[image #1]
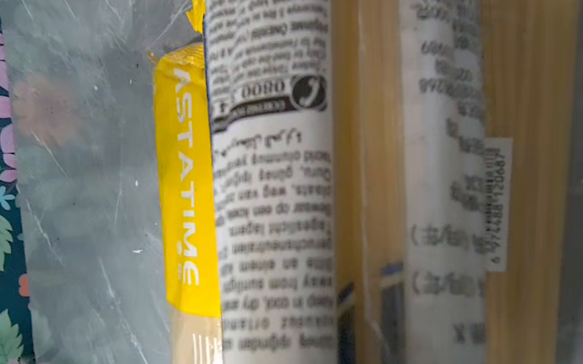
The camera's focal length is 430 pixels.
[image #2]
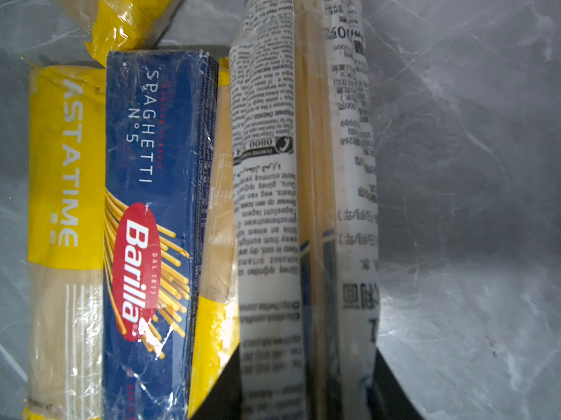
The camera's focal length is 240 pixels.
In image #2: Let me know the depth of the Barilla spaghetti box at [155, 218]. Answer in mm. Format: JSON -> {"result_mm": 159}
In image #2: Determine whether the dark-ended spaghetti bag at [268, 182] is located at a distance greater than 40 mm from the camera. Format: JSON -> {"result": true}
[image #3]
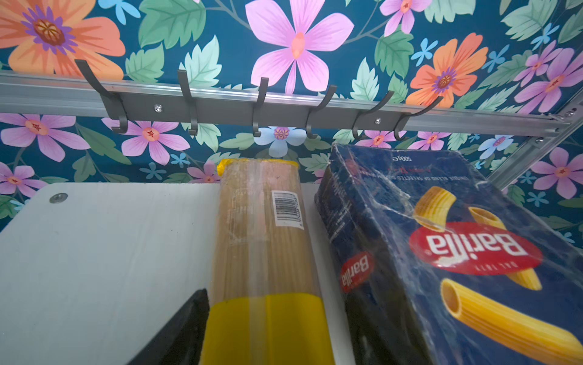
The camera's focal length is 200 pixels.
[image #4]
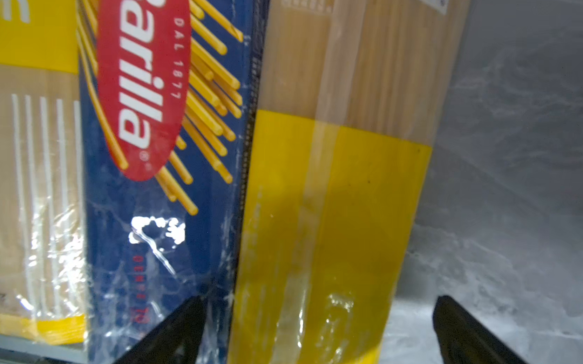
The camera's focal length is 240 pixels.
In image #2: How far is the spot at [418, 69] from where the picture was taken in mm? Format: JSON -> {"result_mm": 149}
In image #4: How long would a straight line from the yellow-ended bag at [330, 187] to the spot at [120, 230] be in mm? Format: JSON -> {"result_mm": 82}
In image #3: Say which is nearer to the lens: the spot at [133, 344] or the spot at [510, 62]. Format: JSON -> {"result": "spot at [133, 344]"}
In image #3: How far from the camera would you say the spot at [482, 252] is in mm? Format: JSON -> {"result_mm": 126}
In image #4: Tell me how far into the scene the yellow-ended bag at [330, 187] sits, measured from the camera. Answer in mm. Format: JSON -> {"result_mm": 86}
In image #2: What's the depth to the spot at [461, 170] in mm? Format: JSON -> {"result_mm": 148}
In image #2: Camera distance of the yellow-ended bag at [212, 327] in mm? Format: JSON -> {"result_mm": 157}
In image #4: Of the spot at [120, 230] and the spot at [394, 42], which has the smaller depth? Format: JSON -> {"result": "spot at [394, 42]"}
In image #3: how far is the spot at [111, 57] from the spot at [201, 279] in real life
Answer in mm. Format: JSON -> {"result_mm": 245}
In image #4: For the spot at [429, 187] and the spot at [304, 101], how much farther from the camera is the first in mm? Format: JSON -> {"result_mm": 28}
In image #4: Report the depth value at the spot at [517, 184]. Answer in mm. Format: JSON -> {"result_mm": 103}
